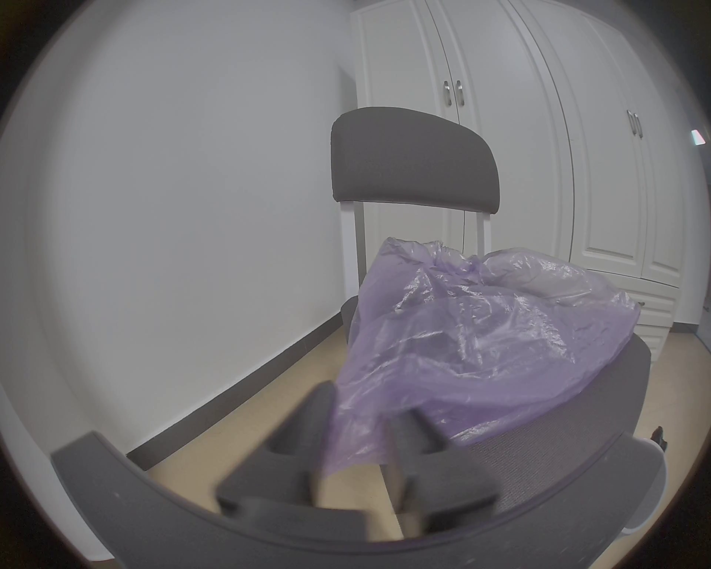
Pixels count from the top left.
depth difference (pixel (231, 227) farther than pixel (345, 122)): 22.8 cm
range to pixel (304, 273): 81.3 cm
closest to lens, pixel (249, 158) or pixel (365, 175): pixel (365, 175)
distance from camera to pixel (273, 288): 67.7 cm
camera-to-pixel (205, 170) distance: 39.9 cm
3D dist pixel (249, 158) to pixel (205, 170): 16.2 cm
